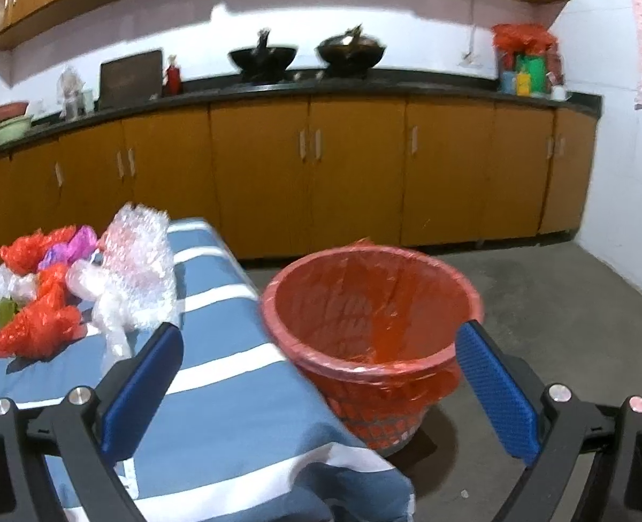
[request] Work out which of the spot at (152,28) and the spot at (434,366) is closer to the camera. Tell me briefly.
[reply] The spot at (434,366) sits closer.
[request] Camera distance of the spot at (532,294)? Tell me briefly.
[reply] I'd say 1.164 m.
[request] hey which is further back, the spot at (348,278) or the spot at (98,21)
Tell me briefly.
[reply] The spot at (98,21) is further.
[request] Checking: how far is the spot at (152,28) from the spot at (98,21)? Tell me briefly.
[reply] I'd say 0.419 m.
[request] Please tell me the depth of the spot at (481,169) as seen from the camera. Tell me briefly.
[reply] The depth is 1.277 m.
[request] For this image, determine the depth of the spot at (285,135). Tell me briefly.
[reply] It's roughly 1.160 m from the lens.
[request] What is the distance between the spot at (285,135) and the spot at (481,169), measured point to point? Tell me briefly.
[reply] That's roughly 0.850 m.
[request] Quick check: how far is the spot at (532,294) from the spot at (348,278)? Tell me briefly.
[reply] It's about 1.047 m.
